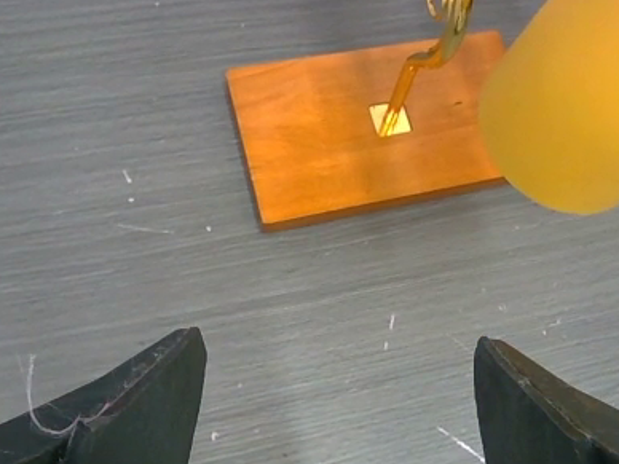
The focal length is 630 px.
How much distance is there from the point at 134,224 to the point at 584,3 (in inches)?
12.23

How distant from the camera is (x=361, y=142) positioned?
439mm

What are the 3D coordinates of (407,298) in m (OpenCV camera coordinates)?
(0.067, 0.046, 0.421)

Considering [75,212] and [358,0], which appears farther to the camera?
[358,0]

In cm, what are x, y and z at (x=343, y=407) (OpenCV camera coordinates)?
(2.2, 11.2, 39.2)

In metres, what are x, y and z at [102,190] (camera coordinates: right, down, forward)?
(-0.139, -0.027, 0.433)

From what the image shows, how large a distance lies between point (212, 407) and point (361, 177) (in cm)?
18.0

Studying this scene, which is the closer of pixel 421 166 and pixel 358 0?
pixel 421 166

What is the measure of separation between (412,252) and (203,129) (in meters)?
0.172

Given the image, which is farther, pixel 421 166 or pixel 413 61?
pixel 421 166

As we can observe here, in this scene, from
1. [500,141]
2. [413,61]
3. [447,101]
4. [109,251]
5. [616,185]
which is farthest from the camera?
[447,101]

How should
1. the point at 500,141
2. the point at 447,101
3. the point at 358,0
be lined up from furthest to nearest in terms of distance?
1. the point at 358,0
2. the point at 447,101
3. the point at 500,141

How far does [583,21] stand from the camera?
20.6 cm

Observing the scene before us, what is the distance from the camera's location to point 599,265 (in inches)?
17.37

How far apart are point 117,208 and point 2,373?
0.413 ft

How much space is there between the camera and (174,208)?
0.432 meters

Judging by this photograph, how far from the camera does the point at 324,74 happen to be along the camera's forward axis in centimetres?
45.6

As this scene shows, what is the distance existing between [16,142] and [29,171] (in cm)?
2.4

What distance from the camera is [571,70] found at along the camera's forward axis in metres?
0.212

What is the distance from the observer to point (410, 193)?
1.407ft

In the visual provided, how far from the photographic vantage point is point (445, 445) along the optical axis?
388 mm

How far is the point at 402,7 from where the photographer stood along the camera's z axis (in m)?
0.509

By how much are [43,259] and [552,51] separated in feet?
1.091
